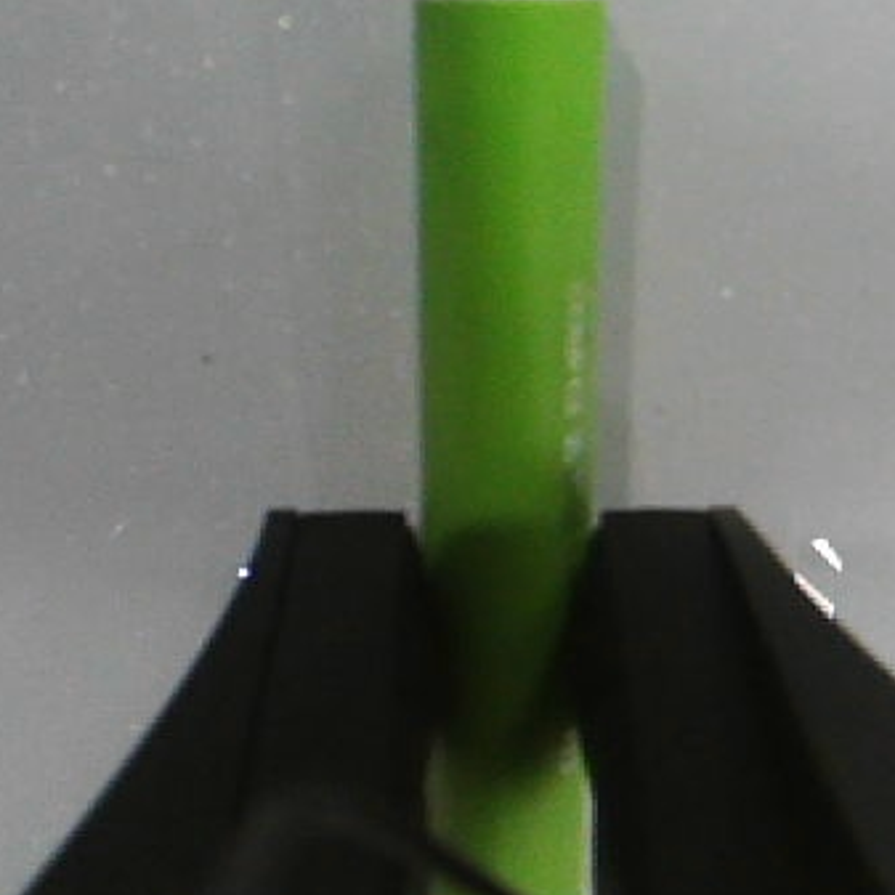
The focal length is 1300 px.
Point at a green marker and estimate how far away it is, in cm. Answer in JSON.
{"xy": [511, 25], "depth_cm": 9.5}
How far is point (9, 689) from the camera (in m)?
0.13
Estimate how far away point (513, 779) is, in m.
0.11
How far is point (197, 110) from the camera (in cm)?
11.5
